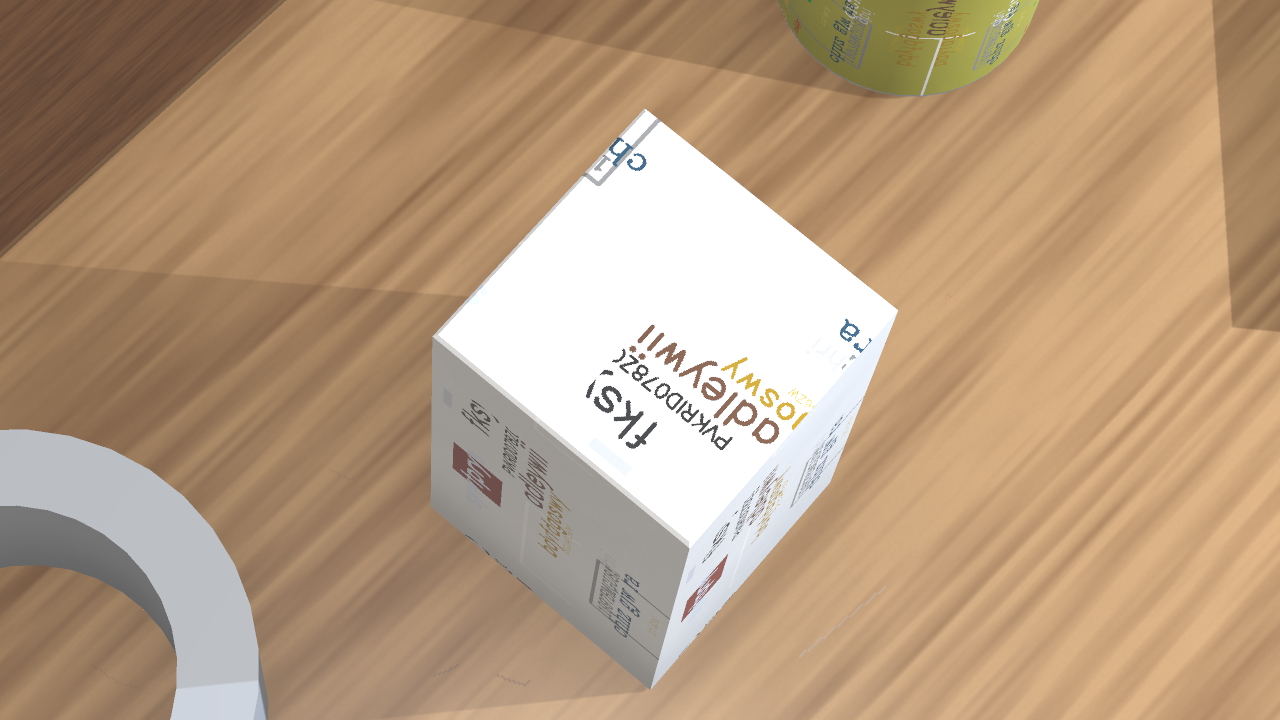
The camera sees the box at <648, 395> at a depth of sixty-six centimetres.
The point at <417, 193> has a depth from the camera of eighty centimetres.
Judging by eye, the point at <1207, 683> is seventy-eight centimetres from the camera.
Of the point at <697, 244> and the point at <1234, 316>, the more remote from the camera is the point at <1234, 316>.
distance from the box at <648, 395> to the point at <1240, 170> is roughly twenty-two centimetres
